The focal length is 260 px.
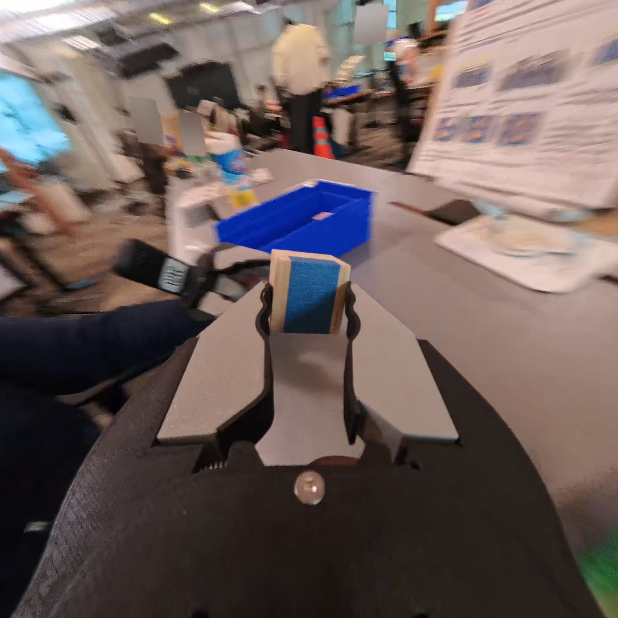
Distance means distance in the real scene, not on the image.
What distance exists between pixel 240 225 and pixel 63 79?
641.4 centimetres

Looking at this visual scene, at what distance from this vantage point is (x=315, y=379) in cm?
34.1

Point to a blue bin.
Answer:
[301, 220]

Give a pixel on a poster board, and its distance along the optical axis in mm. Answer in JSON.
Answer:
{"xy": [521, 100], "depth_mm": 309}

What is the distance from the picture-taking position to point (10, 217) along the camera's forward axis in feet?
6.283

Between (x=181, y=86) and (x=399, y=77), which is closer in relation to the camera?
(x=399, y=77)

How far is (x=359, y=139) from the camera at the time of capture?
4987mm

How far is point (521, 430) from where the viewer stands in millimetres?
250

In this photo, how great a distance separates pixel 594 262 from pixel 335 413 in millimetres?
440

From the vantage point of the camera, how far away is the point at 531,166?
306 millimetres

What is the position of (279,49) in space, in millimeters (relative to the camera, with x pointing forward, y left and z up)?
(2680, 308, 2687)

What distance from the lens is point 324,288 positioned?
13.2 cm

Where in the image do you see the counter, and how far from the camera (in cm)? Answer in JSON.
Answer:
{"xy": [468, 334], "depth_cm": 34.1}

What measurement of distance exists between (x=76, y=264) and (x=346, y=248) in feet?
12.916

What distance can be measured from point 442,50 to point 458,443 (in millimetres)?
3875

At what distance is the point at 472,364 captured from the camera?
30.9cm

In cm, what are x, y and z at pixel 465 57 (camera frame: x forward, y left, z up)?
(36.1, -21.9, 35.0)

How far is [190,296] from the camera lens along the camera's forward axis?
0.327 meters

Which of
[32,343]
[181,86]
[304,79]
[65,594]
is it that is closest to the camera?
[65,594]

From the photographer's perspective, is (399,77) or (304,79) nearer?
(399,77)
